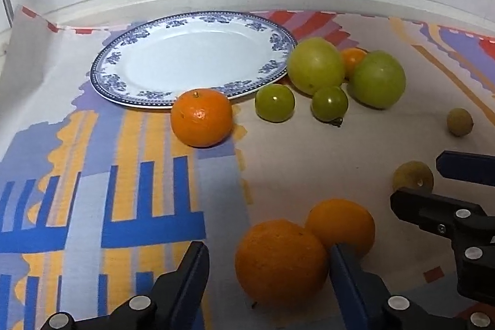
How wide does the hand have to open to take the tangerine, in inches? Answer in a sentence.
The tangerine is roughly 1.6in across.
how far is it the small brown fruit @ (411,175) to the tangerine @ (202,117)
(Unit: inches) Answer in a sentence.
Measured point to point, the small brown fruit and the tangerine are 5.2in apart.
Is it the small brown fruit or the blue-rimmed white plate that's closer to the camera? Answer in a sentence.
Looking at the small brown fruit and the blue-rimmed white plate, what sits nearer the lens is the small brown fruit.
What's the distance to the tangerine from the camera position, in inches? Answer in a sentence.
From where the picture was taken, the tangerine is about 6.8in away.
